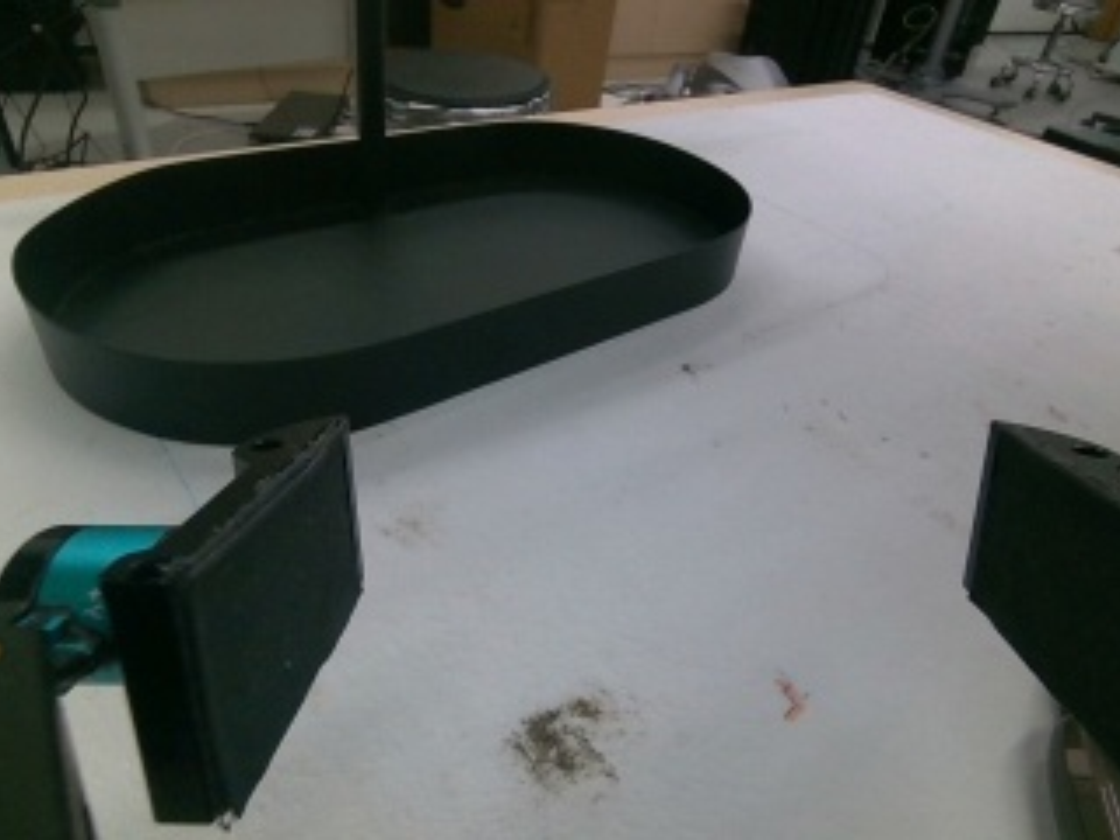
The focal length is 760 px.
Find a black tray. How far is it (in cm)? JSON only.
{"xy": [264, 288], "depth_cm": 29.5}
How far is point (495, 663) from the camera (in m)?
0.179
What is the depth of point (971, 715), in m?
0.183
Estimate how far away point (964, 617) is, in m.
0.207
